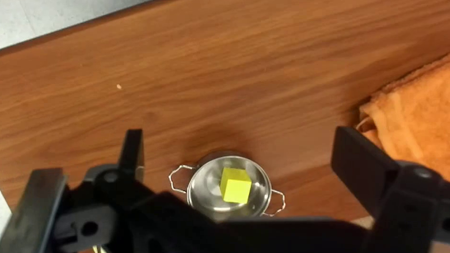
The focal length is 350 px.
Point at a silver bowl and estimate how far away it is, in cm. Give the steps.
Position in the image: (204, 187)
Endpoints: (176, 191), (269, 181)
Apparent size = sqrt((269 - 176)^2 + (191 - 181)^2) = 94 px
True size: about 11.8 cm
Depth = focal length * true size / apparent size = 350 * 11.8 / 94 = 43.9 cm
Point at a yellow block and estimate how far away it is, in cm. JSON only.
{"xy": [235, 186], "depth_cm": 42.0}
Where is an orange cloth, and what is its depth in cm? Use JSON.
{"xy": [439, 112], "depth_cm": 39.3}
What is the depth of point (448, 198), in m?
0.11
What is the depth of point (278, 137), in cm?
43.4
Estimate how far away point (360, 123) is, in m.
0.42
